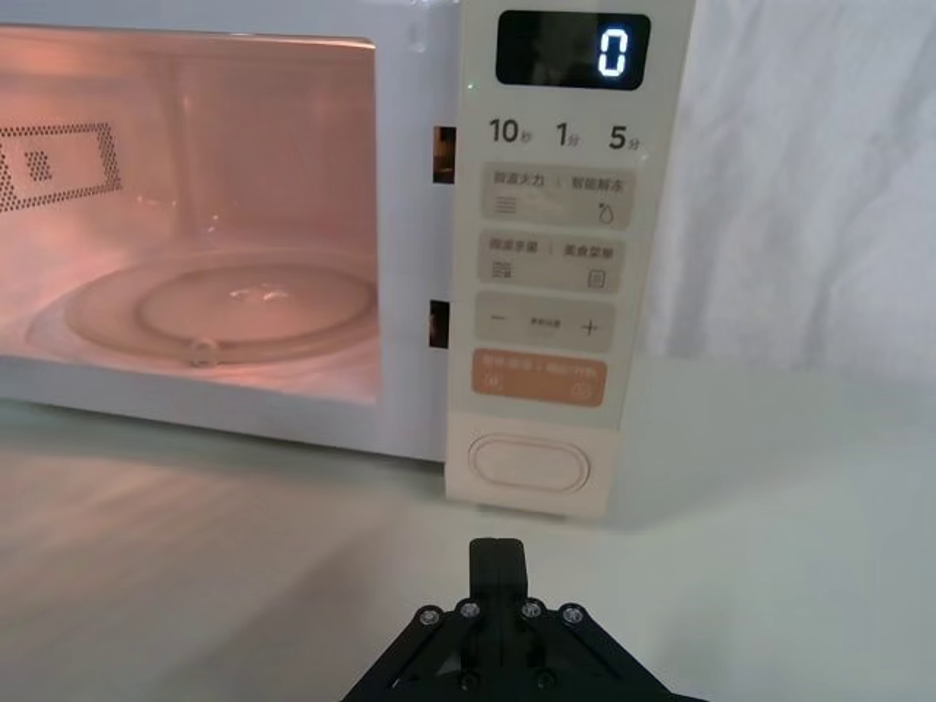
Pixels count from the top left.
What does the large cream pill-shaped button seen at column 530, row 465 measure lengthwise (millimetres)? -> I'd say 58 mm.
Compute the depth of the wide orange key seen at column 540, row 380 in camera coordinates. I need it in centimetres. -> 25.6 cm from the camera.
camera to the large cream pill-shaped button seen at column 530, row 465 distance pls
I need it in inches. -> Somewhere near 10.8 in.
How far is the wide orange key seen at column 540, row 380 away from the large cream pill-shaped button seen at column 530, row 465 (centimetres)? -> About 4.6 cm, straight-line.
